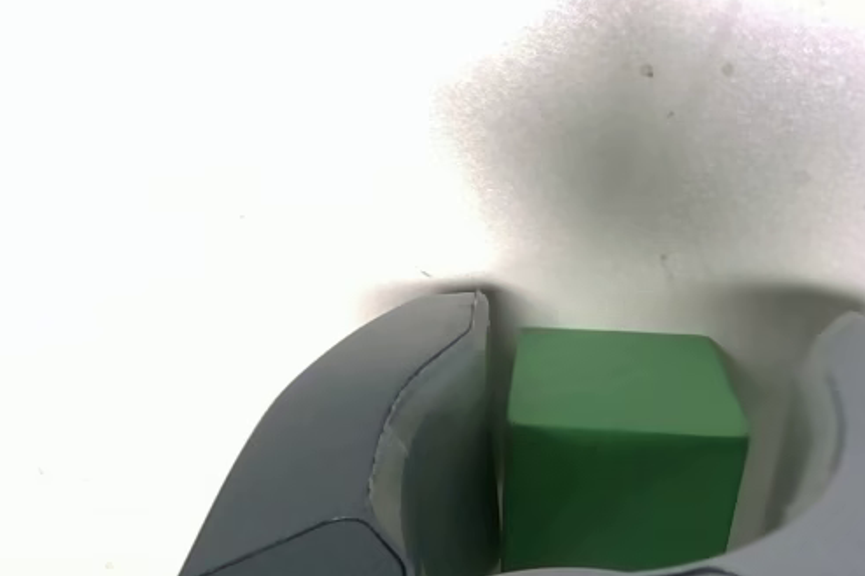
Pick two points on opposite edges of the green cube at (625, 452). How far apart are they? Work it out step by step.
Actual size ≈ 3.8 cm
Edges: (507, 448), (746, 458)
Size in pixels = √((746 - 507)² + (458 - 448)²) = 239 px
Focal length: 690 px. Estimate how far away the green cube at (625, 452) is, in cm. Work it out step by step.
Depth = focal length · actual size / size in pixels = 690 · 3.8 / 239 = 11.0 cm
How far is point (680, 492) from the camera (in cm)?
11.2
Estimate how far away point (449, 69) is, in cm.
12.5
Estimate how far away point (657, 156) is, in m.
0.127
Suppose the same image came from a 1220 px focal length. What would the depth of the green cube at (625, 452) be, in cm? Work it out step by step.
Depth = focal length · actual size / size in pixels = 1220 · 3.8 / 239 = 19.4 cm
